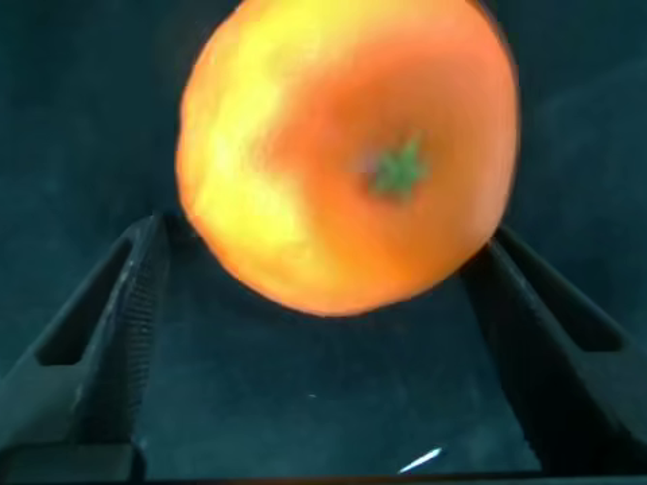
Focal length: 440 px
The 3D distance between the spot at <417, 342> and the spot at <192, 365> comes to 7.4 cm.
The distance from the camera to the spot at <297, 177> is 7.1 cm.
Seen from the camera, the spot at <135, 57> lies further off than the spot at <80, 390> by about 2.5 cm.
The real-world distance between the spot at <423, 368> and the spot at <80, 390> is approximately 11.5 cm.
The vector from the spot at <138, 43> to the spot at <135, 57> has a length of 0.3 cm.
Seen from the camera, the spot at <423, 368> lies at a depth of 15.5 cm.
